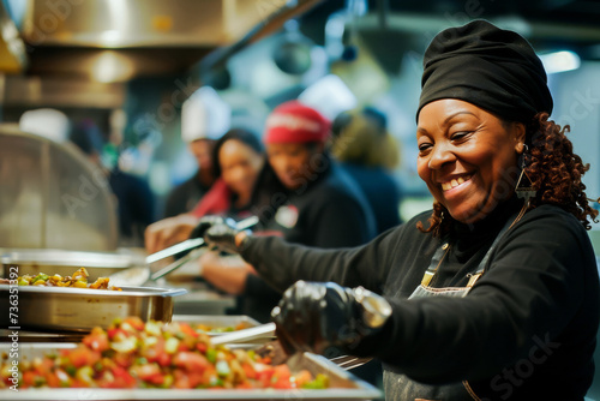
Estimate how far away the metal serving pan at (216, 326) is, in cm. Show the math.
Opposite edges: (173, 321), (259, 322)
Physical size ≈ 21.7 cm
Size in the image = √((259 − 173)² + (322 − 321)²) = 86 px
Focal length ≈ 650 px
Distance from the camera = focal length × physical size ÷ size in the image = 650 × 21.7 ÷ 86 = 164.0 cm
